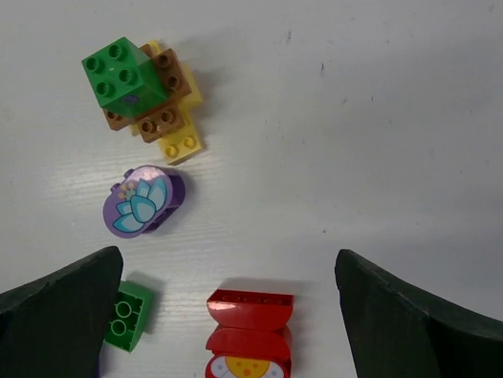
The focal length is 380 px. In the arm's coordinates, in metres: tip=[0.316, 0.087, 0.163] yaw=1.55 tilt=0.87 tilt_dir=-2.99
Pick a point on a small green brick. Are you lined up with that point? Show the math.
Small green brick: pixel (133, 303)
Spot straight below the gripper: (273, 230)
Error right in the image ~ -0.111 m
Error up in the image ~ -0.058 m
Image right, in the arm's axes = (cos(yaw), sin(yaw)) = (cos(1.55), sin(1.55)) = (0.021, 1.000)
Image up, in the arm's axes = (-sin(yaw), cos(yaw)) = (-1.000, 0.021)
Move = error right * image right + error up * image up = -0.111 * (0.021, 1.000) + (-0.058) * (-1.000, 0.021) = (0.056, -0.112) m
Goal = tip + move = (0.316, 0.087) + (0.056, -0.112) = (0.372, -0.025) m
Distance to move = sqrt(0.056**2 + (-0.112)**2) = 0.125 m
Lined up (within 0.02 m)? 0.125 >= 0.02, so no
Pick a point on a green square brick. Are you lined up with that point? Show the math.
Green square brick: pixel (122, 77)
Spot straight below the gripper: (273, 230)
Error right in the image ~ -0.079 m
Error up in the image ~ 0.097 m
Image right, in the arm's axes = (cos(yaw), sin(yaw)) = (cos(1.55), sin(1.55)) = (0.021, 1.000)
Image up, in the arm's axes = (-sin(yaw), cos(yaw)) = (-1.000, 0.021)
Move = error right * image right + error up * image up = -0.079 * (0.021, 1.000) + 0.097 * (-1.000, 0.021) = (-0.099, -0.077) m
Goal = tip + move = (0.316, 0.087) + (-0.099, -0.077) = (0.217, 0.010) m
Distance to move = sqrt((-0.099)**2 + (-0.077)**2) = 0.125 m
Lined up (within 0.02 m)? 0.125 >= 0.02, so no
